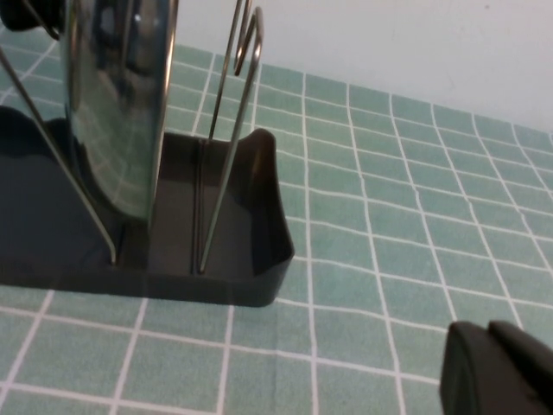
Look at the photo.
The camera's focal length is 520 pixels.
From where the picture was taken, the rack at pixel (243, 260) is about 45.6 cm away.
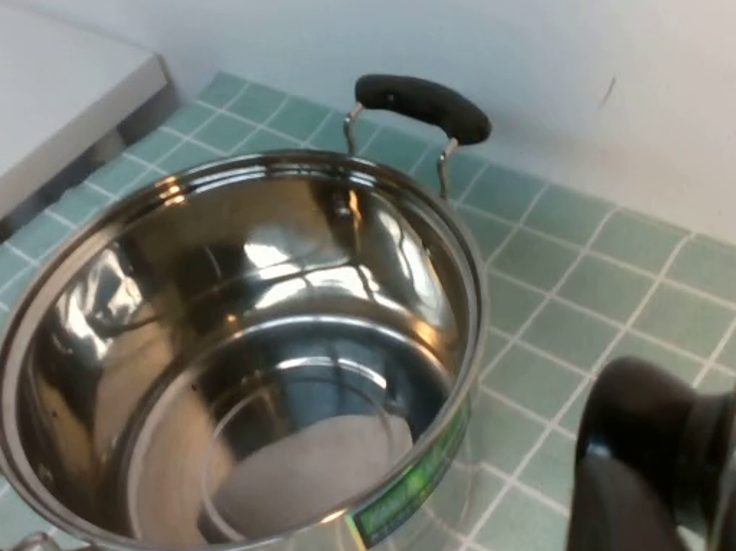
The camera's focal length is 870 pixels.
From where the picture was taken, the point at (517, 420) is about 46.1 cm away.
